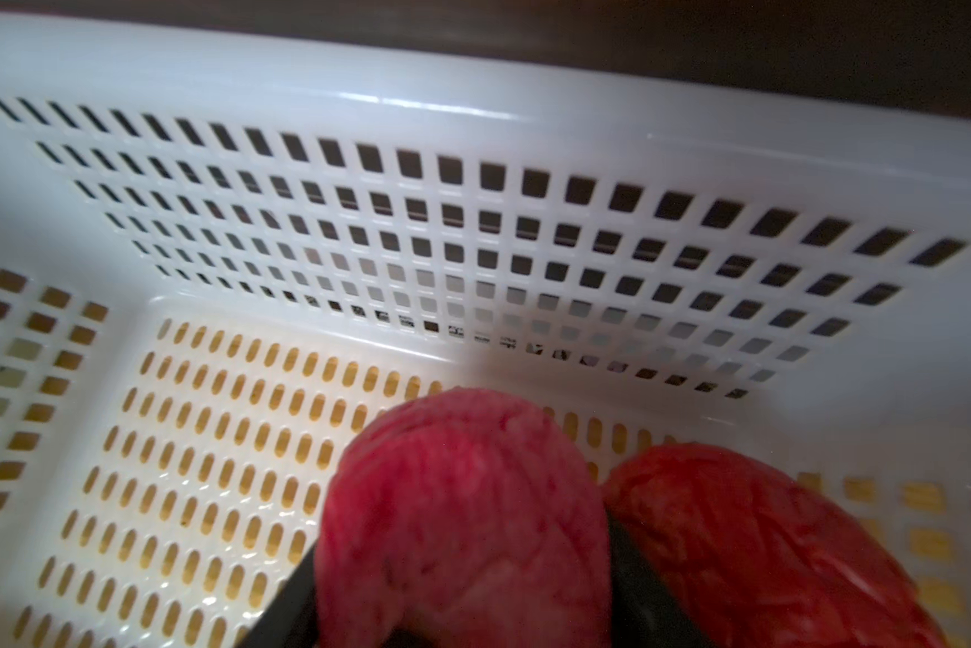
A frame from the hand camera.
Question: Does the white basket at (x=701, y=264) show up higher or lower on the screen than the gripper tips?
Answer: higher

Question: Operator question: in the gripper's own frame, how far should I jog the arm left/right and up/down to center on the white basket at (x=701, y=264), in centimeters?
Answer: right 6.0 cm, up 5.6 cm

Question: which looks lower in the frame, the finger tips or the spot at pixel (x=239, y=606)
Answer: the spot at pixel (x=239, y=606)

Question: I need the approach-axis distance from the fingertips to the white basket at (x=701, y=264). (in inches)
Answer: 1.0 in

